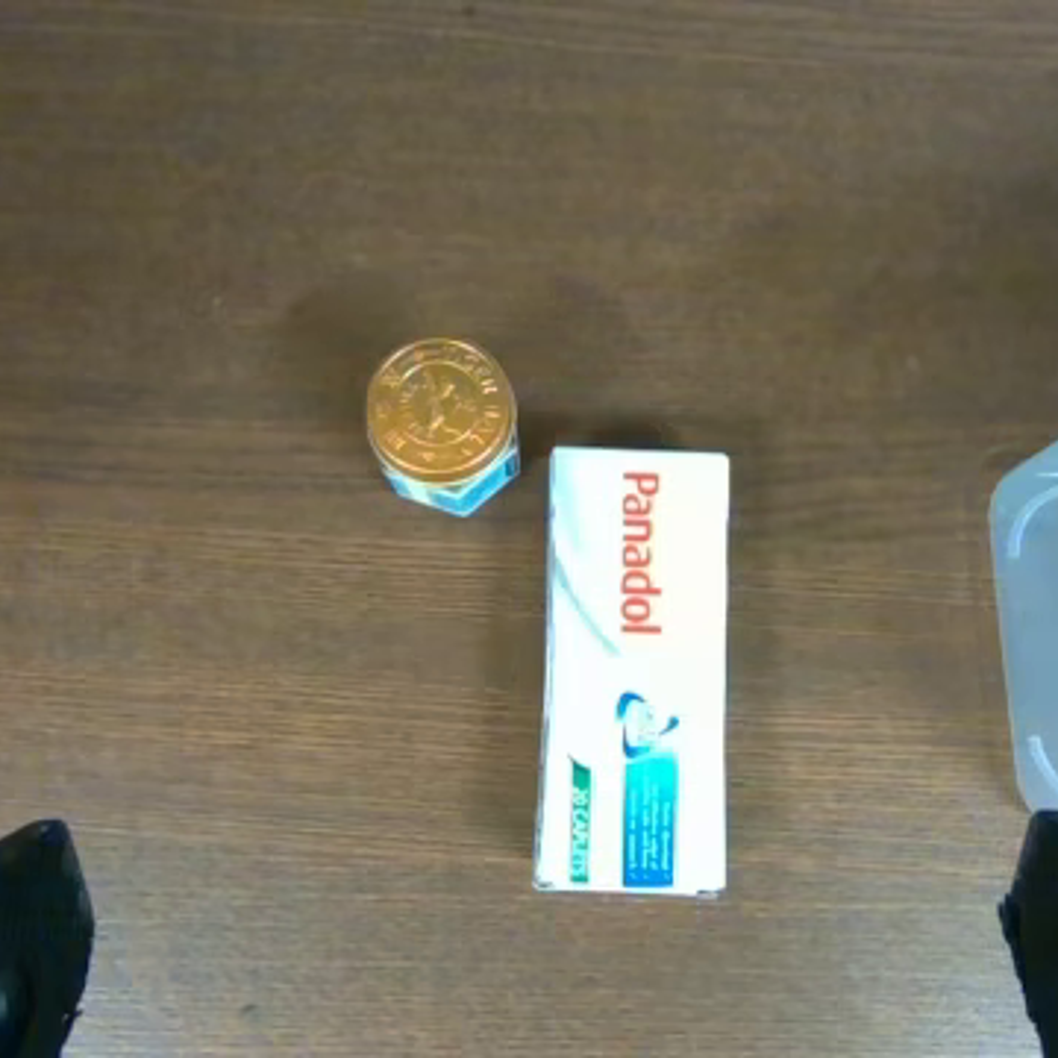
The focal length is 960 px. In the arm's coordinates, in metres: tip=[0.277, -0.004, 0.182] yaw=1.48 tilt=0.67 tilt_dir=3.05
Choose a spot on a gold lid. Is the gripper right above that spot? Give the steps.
Gold lid: pixel (442, 401)
Spot straight below the gripper: (553, 791)
Offset right in the image ≈ -0.030 m
Offset up in the image ≈ 0.100 m
Image right, in the arm's axes = (cos(yaw), sin(yaw)) = (cos(1.48), sin(1.48)) = (0.091, 0.996)
Image up, in the arm's axes = (-sin(yaw), cos(yaw)) = (-0.996, 0.091)
Move = offset right * image right + offset up * image up = -0.030 * (0.091, 0.996) + 0.100 * (-0.996, 0.091) = (-0.102, -0.021) m
Target = tip + move = (0.277, -0.004) + (-0.102, -0.021) = (0.175, -0.025) m
Distance to move = sqrt((-0.102)^2 + (-0.021)^2) = 0.104 m
Lined up (within 0.02 m)? 0.104 >= 0.02, so no
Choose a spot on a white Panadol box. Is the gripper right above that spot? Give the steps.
White Panadol box: pixel (630, 818)
Spot straight below the gripper: (553, 791)
Offset right in the image ≈ 0.021 m
Offset up in the image ≈ -0.007 m
Image right, in the arm's axes = (cos(yaw), sin(yaw)) = (cos(1.48), sin(1.48)) = (0.091, 0.996)
Image up, in the arm's axes = (-sin(yaw), cos(yaw)) = (-0.996, 0.091)
Move = offset right * image right + offset up * image up = 0.021 * (0.091, 0.996) + (-0.007) * (-0.996, 0.091) = (0.009, 0.020) m
Target = tip + move = (0.277, -0.004) + (0.009, 0.020) = (0.286, 0.016) m
Distance to move = sqrt(0.009^2 + 0.020^2) = 0.022 m
Lined up (within 0.02 m)? 0.022 >= 0.02, so no
